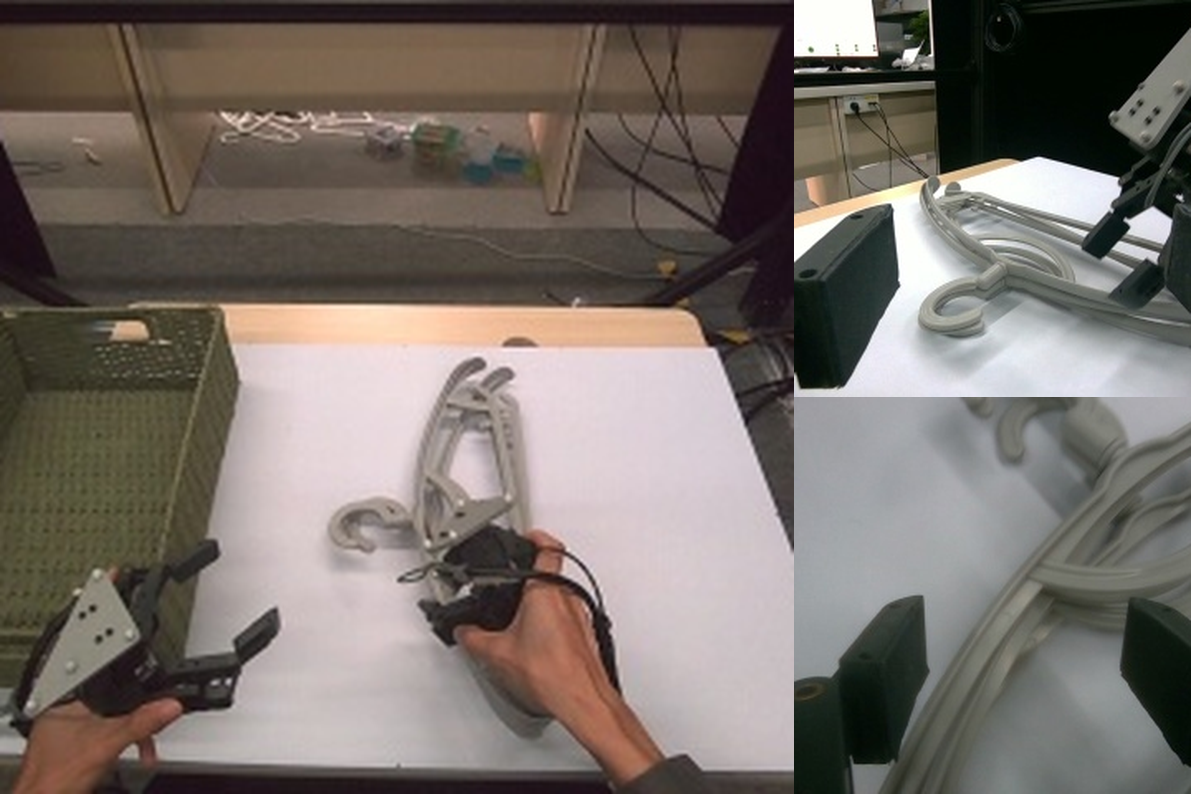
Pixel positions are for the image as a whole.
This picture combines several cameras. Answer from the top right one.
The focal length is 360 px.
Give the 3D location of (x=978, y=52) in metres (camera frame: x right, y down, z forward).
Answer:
(-0.055, -0.587, 1.437)

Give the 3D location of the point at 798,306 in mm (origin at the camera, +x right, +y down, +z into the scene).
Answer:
(-35, 20, 66)

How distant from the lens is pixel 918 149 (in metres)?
1.891

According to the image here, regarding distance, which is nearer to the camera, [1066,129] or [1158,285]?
[1158,285]

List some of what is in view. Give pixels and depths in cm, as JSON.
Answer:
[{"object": "hooks", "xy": [955, 311], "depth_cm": 30.8}]

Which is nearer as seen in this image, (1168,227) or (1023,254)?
(1023,254)

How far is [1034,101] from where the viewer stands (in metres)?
1.357

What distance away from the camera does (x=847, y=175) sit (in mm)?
1719

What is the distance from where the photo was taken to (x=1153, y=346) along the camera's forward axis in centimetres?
26.8

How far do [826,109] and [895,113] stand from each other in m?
0.311

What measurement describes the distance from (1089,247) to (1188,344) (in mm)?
103

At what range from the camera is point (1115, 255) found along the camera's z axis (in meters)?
0.356

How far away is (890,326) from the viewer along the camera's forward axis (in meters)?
0.290

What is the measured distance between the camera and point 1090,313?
0.970 ft

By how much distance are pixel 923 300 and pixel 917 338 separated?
0.106 feet

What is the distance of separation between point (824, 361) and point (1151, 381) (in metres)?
0.241

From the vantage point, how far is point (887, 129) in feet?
5.723

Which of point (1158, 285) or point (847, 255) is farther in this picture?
point (1158, 285)
